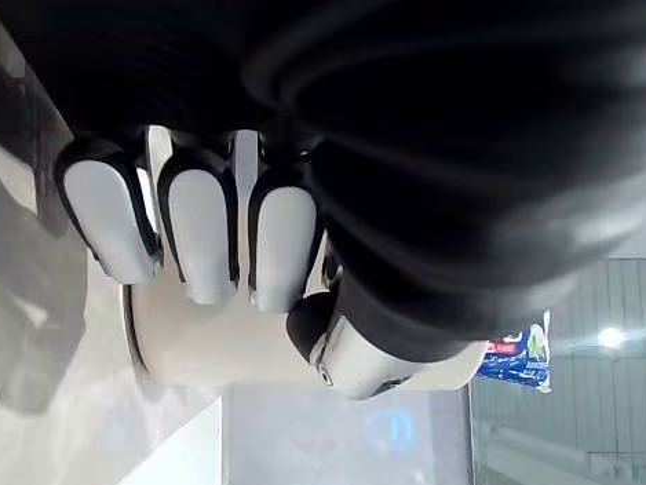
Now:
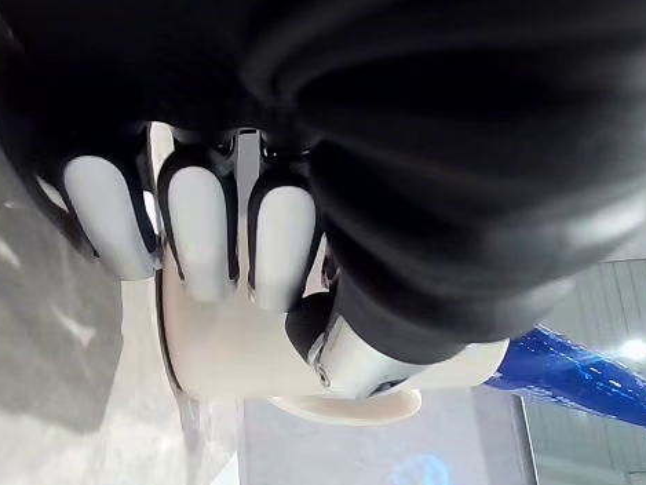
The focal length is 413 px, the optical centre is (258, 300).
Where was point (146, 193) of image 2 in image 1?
on the gripper
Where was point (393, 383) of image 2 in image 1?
on the gripper
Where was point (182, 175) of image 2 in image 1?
moved
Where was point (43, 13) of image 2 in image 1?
on the gripper
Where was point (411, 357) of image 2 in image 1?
on the gripper
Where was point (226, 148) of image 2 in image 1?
on the gripper
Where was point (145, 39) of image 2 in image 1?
on the gripper
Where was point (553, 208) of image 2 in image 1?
on the gripper
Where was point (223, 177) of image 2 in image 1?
on the gripper
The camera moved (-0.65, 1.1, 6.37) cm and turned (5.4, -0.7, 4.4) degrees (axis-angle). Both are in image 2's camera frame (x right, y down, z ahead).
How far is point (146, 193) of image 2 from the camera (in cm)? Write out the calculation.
Match in image 1: it moves with the camera, so can't triangulate
Depth ~ 9.5 cm
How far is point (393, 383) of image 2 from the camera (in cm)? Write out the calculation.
Match in image 1: it moves with the camera, so can't triangulate
Depth ~ 8.7 cm
